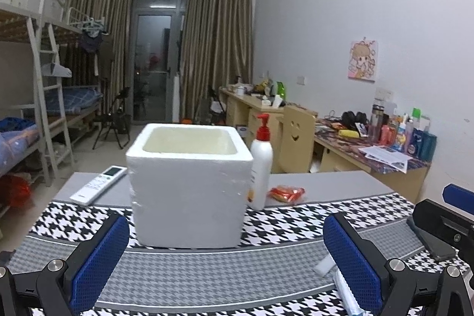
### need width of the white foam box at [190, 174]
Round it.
0.17 m

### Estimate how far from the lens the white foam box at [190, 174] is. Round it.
0.31 m

